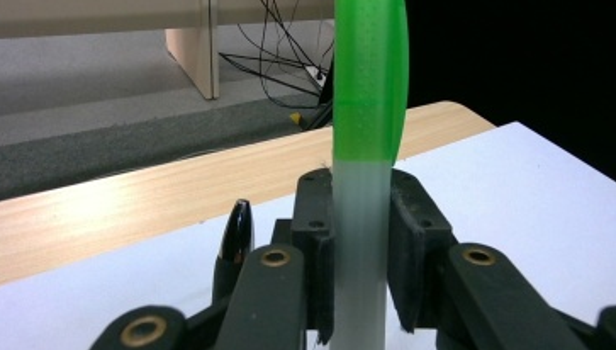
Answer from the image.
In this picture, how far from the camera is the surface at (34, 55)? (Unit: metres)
1.788 metres from the camera.

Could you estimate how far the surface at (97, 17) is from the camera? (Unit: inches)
Around 49.9 inches.

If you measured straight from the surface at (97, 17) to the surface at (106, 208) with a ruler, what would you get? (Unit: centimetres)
Looks like 124.9 centimetres.

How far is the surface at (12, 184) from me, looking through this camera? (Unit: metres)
Around 1.174 metres.

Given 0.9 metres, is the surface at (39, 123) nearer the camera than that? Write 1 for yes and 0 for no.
0

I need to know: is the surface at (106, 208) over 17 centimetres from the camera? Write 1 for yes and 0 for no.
1

